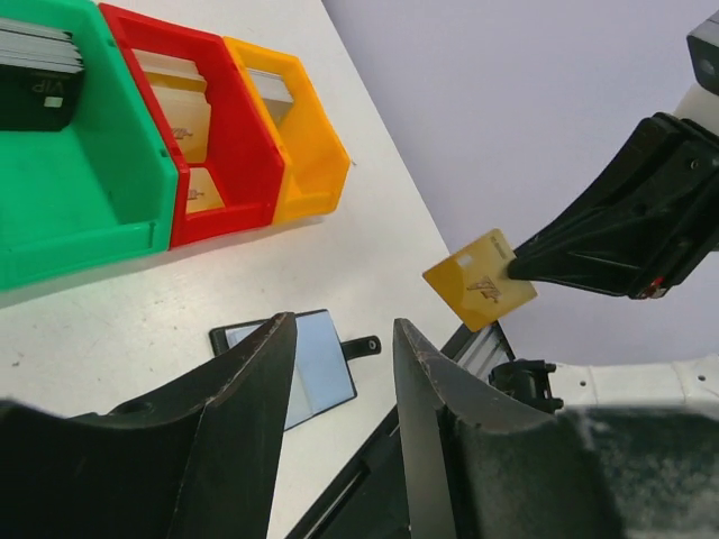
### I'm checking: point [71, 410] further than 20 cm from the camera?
Yes.

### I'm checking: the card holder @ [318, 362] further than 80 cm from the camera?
No.

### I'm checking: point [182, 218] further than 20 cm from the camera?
Yes.

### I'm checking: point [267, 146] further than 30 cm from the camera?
Yes.

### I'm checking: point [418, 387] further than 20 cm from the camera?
No.

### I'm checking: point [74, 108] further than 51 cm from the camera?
No.

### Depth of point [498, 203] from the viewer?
Around 80 cm.

